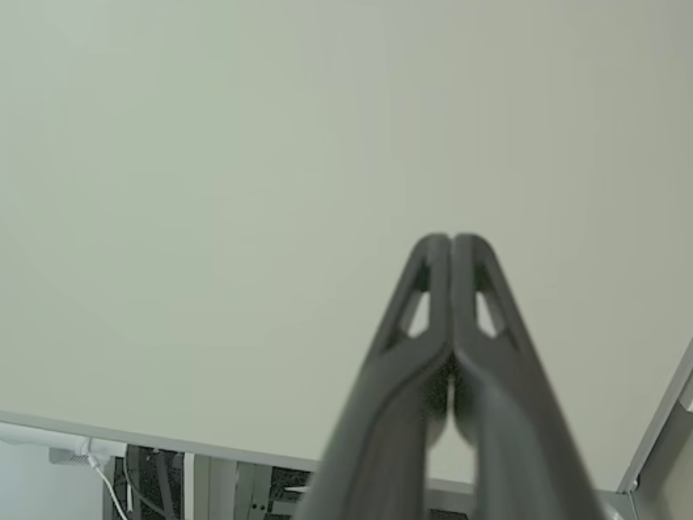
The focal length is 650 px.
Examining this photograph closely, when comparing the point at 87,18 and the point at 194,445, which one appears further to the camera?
the point at 194,445

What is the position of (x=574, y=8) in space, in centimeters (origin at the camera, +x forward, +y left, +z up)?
(61.9, -23.3, 26.0)

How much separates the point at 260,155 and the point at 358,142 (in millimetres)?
115

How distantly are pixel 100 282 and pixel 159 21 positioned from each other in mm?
354

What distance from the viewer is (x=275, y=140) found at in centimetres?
74.4

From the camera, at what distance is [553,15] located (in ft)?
2.052

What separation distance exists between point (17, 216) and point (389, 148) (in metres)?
0.461

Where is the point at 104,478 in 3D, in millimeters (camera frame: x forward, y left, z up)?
(1203, 409, -374)

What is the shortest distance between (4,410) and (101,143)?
1.582 ft

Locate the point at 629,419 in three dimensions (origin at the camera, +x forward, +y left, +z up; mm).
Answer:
(906, -415, -238)

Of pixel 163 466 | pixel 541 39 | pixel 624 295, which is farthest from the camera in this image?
pixel 163 466

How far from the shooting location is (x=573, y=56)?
25.40 inches

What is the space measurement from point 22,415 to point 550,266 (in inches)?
31.19

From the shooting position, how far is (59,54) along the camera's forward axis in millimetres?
726

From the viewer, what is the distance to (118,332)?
923 millimetres

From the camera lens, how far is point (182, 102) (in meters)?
0.735

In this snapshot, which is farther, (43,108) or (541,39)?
(43,108)

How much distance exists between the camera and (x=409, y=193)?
2.485 ft

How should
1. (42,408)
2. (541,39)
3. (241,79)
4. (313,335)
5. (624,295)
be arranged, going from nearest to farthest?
(541,39) → (241,79) → (624,295) → (313,335) → (42,408)

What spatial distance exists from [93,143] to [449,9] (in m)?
0.430

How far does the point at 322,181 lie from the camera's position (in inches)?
30.05

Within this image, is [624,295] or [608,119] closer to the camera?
[608,119]

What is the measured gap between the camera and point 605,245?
29.87 inches
